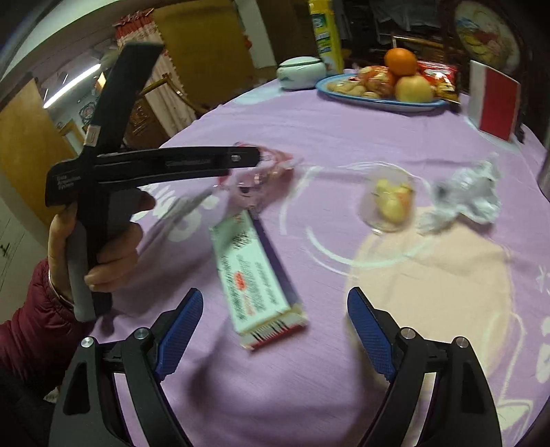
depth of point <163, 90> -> Around 1307mm
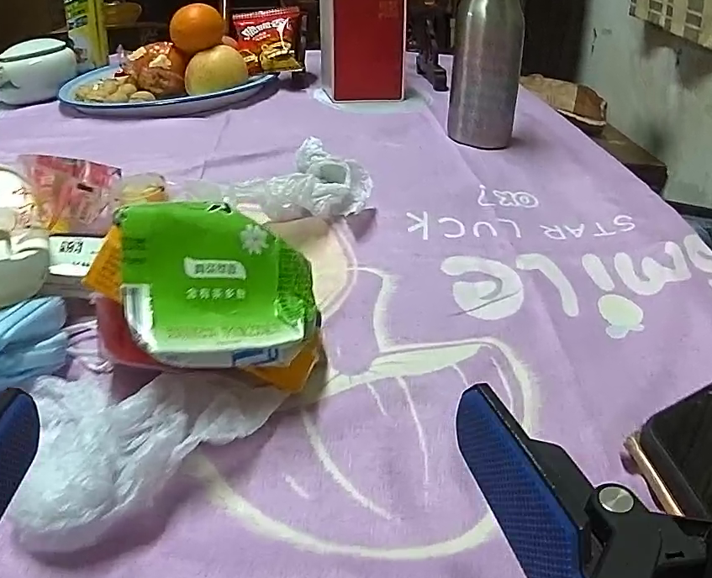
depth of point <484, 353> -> Around 262mm
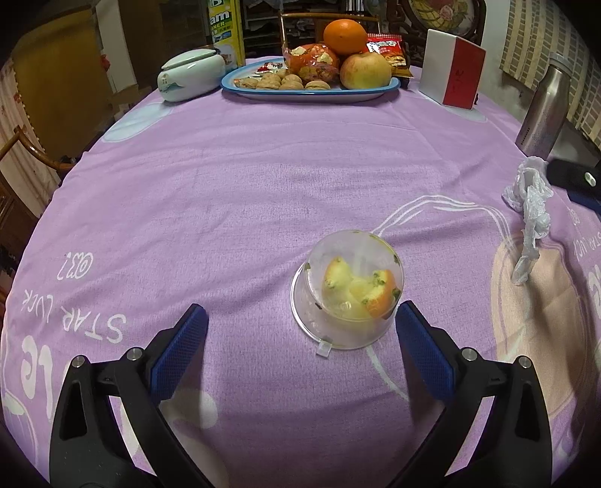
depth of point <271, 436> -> Around 77mm
